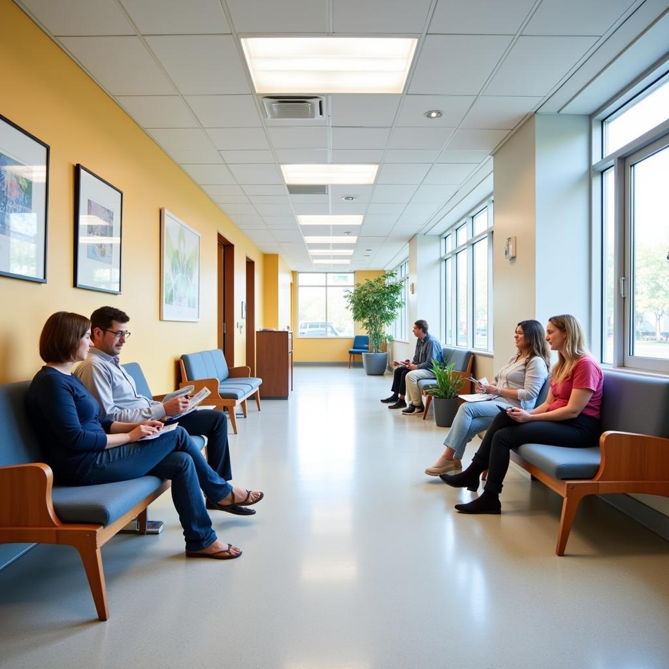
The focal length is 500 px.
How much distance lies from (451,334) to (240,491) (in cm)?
638

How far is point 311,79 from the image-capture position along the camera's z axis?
3.61 metres

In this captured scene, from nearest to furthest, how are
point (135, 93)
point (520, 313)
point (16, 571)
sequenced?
1. point (16, 571)
2. point (135, 93)
3. point (520, 313)

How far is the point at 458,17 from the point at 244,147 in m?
2.45

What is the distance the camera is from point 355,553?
247 centimetres

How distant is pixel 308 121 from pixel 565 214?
2.19 m

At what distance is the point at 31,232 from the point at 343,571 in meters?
2.30

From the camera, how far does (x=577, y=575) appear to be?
225 centimetres

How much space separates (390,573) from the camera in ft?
7.46

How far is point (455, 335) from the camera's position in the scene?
8.47 meters

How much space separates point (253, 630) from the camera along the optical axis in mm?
1839

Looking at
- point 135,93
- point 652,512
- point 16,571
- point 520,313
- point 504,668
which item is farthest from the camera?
point 520,313

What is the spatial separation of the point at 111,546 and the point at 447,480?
2.11 m

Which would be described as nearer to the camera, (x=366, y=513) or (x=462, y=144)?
(x=366, y=513)

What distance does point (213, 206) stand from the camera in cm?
675

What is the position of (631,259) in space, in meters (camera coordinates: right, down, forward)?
(2.08, -0.52, 3.53)

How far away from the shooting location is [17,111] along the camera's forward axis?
99.5 inches

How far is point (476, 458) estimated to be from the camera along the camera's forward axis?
3.29 m

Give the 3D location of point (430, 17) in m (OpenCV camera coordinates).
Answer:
(0.53, -1.74, 2.78)

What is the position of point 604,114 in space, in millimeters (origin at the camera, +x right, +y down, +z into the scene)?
(2059, -1675, 3844)

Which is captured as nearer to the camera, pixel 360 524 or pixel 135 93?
pixel 360 524

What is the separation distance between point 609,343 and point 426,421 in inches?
109
